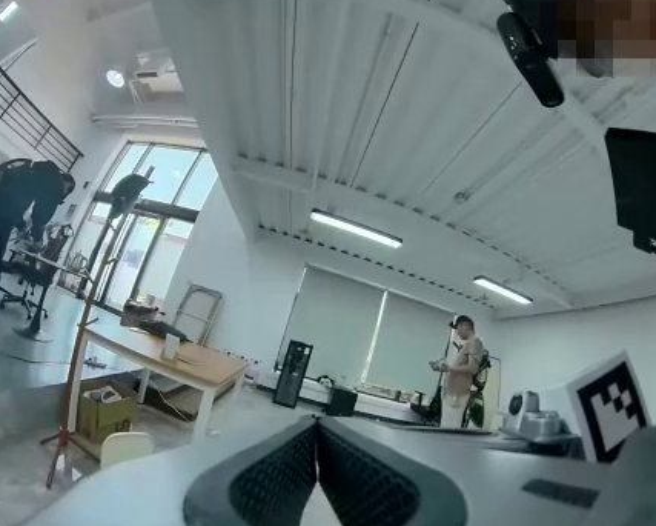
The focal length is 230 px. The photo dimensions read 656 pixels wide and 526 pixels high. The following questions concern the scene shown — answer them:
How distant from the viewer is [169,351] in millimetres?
1088

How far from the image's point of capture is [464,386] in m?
2.52

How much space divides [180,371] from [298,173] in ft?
7.80

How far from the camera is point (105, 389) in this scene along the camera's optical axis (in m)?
1.16

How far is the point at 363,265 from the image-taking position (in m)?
4.61

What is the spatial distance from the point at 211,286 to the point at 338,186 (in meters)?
2.96

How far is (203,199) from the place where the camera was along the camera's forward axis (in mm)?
4889

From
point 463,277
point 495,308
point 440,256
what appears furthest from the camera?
point 495,308

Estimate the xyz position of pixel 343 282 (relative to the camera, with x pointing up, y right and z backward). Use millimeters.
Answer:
(-375, 305, -4561)

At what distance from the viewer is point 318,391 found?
3708mm

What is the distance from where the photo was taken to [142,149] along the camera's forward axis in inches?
204.79

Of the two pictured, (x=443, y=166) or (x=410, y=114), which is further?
(x=443, y=166)

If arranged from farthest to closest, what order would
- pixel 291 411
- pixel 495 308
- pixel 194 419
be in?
pixel 495 308 → pixel 291 411 → pixel 194 419

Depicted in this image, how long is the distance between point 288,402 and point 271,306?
1.72 m

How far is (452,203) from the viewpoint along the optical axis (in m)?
2.44

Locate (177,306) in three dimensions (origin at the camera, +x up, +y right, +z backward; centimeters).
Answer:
(-75.1, -282.3, -380.4)

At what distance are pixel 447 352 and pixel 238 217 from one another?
15.722ft

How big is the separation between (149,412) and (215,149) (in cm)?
270.4

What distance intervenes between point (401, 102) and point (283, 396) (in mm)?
3842

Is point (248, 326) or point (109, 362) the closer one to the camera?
point (109, 362)

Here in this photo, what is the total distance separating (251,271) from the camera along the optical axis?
423.8 centimetres

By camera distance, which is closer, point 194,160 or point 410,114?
point 410,114

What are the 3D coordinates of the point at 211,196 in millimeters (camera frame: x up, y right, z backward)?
(1476, -2435, -4587)
